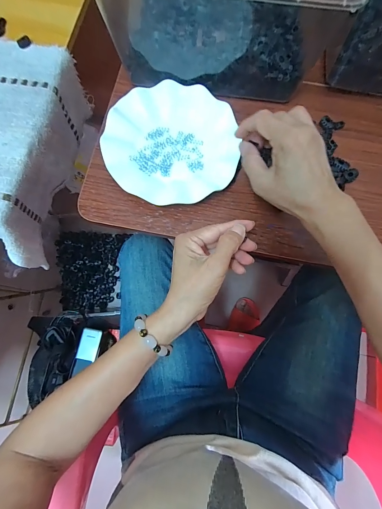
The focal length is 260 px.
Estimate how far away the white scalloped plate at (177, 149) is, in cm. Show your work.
Edges: (99, 142), (238, 142)
Real size ≈ 19.6 cm
Size in pixels = 238 - 99 = 139 px
Depth = focal length · real size / size in pixels = 260 · 19.6 / 139 = 36.7 cm
